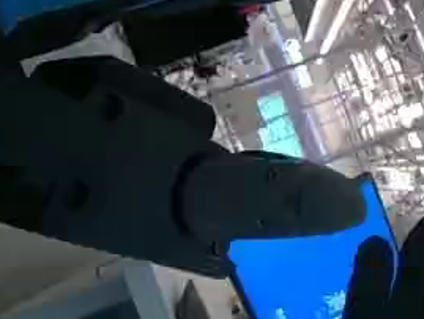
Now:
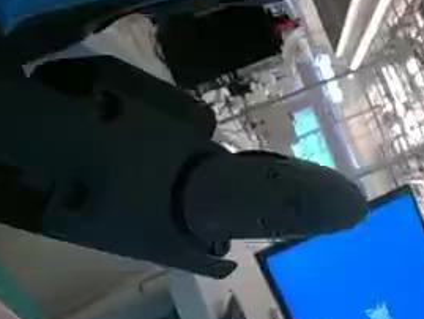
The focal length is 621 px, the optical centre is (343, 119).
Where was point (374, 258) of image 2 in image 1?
[334, 245]
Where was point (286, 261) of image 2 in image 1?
[246, 249]
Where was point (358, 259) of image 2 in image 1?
[318, 246]
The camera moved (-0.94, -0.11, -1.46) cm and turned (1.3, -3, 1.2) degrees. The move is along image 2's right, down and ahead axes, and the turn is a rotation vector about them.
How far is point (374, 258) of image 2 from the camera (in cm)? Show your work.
Same point in image 1: (334, 245)
Lens distortion: small
Corrected for the turn = (334, 245) rotated by (-1.3, 3, -1.2) degrees = (369, 260)
Parallax in x = 369 - 374 = -5 px, too small to triangulate
Depth by eye ≈ 109.4 cm
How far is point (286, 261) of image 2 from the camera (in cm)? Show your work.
Same point in image 1: (246, 249)
Lens distortion: small
Corrected for the turn = (246, 249) rotated by (-1.3, 3, -1.2) degrees = (282, 265)
Parallax in x = 282 - 286 = -4 px, too small to triangulate
Depth by eye ≈ 107.1 cm
